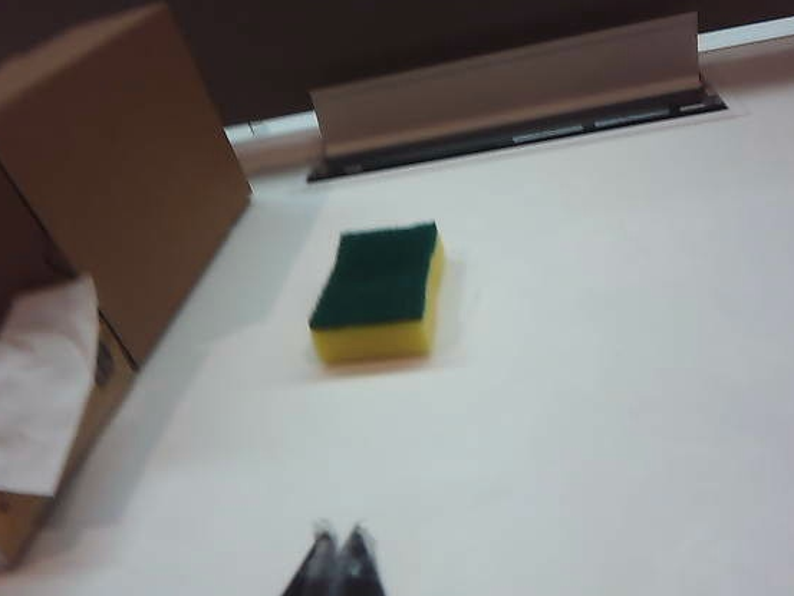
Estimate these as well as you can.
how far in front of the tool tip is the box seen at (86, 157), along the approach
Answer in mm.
328 mm
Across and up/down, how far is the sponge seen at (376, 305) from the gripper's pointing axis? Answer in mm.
left: 14 mm / down: 131 mm
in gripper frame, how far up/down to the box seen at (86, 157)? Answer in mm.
down: 66 mm
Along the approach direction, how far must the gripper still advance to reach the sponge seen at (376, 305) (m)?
0.261 m
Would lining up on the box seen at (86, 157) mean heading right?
no
